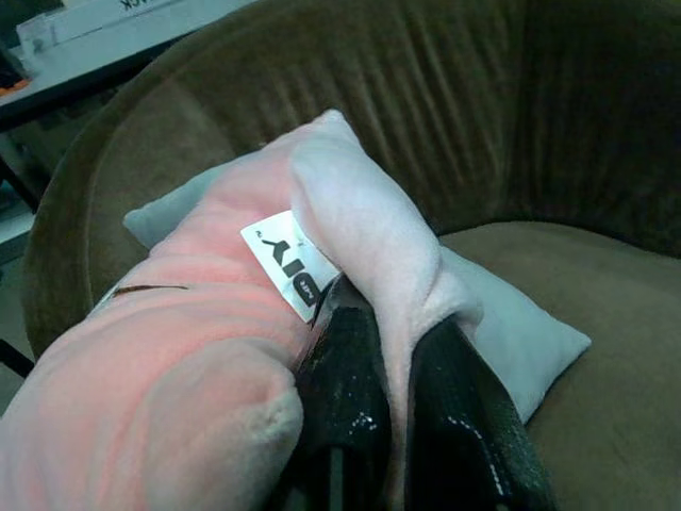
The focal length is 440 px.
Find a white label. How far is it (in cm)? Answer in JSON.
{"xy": [286, 263], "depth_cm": 11.1}
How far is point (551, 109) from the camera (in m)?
0.566
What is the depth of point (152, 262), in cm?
12.8
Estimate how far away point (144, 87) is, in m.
0.556
